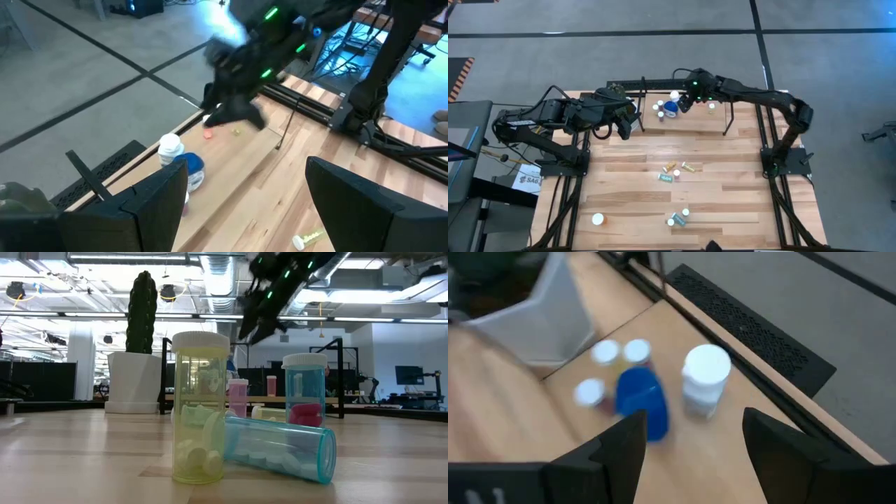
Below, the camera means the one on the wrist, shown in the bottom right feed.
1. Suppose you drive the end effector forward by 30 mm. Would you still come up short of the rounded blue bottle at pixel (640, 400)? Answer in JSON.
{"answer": true}
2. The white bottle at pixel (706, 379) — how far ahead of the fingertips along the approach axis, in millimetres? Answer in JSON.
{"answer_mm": 78}
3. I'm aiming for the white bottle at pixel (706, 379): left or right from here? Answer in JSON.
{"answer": "right"}
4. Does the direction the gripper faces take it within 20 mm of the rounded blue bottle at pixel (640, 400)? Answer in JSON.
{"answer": false}
